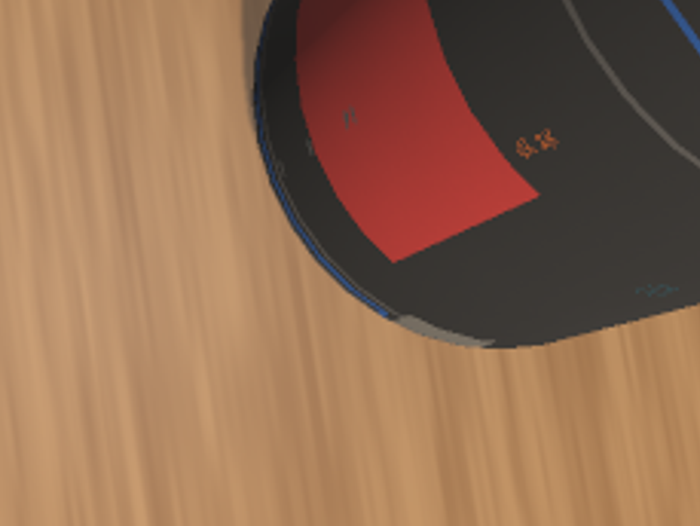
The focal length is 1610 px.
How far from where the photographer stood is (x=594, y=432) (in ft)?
0.743

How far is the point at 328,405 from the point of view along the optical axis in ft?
0.703

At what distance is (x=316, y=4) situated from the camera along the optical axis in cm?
19.0

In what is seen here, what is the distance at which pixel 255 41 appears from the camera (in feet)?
0.720

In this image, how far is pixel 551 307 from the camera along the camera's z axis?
0.187m

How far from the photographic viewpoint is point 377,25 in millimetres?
171

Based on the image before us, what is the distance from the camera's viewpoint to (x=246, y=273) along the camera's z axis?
21.3 centimetres

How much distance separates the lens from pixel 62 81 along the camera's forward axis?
209mm
